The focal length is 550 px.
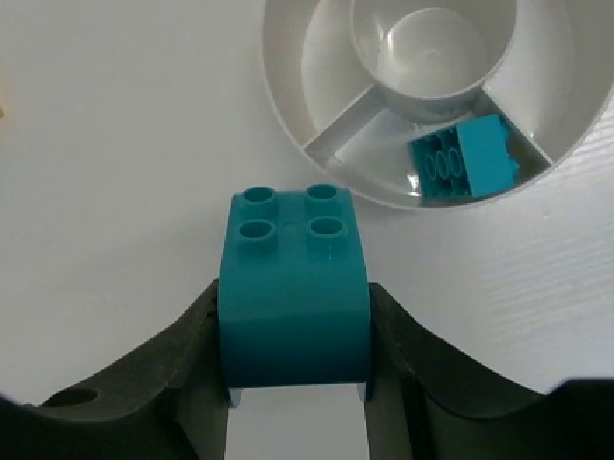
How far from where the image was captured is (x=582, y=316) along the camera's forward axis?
30.9 centimetres

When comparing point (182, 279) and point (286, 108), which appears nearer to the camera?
point (286, 108)

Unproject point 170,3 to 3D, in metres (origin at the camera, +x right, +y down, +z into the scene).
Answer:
(-0.087, -0.144, 0.342)

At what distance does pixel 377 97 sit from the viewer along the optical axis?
24.3 cm

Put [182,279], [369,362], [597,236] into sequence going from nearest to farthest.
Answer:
1. [369,362]
2. [597,236]
3. [182,279]

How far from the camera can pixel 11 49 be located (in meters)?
0.369

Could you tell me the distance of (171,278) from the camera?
359 millimetres

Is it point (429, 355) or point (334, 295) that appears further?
point (334, 295)

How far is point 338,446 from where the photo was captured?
0.346 meters

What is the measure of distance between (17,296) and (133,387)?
0.355 metres

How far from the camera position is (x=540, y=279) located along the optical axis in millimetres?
312

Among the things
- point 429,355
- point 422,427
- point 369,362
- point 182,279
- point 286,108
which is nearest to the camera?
point 422,427

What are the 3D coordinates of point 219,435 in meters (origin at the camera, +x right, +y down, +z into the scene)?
(-0.018, 0.043, 0.116)

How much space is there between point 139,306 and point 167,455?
1.010ft

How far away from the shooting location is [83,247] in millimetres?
370

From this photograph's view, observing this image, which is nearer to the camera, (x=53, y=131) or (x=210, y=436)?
(x=210, y=436)

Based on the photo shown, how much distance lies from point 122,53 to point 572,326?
1.049 feet

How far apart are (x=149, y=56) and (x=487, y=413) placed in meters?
0.337

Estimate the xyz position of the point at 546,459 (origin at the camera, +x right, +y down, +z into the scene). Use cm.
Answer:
(1.9, 1.8, 4.4)

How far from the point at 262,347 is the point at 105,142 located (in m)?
0.287

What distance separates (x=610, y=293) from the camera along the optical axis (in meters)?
0.305

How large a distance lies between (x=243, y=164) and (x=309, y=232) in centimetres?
22.2

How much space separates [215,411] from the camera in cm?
10.9
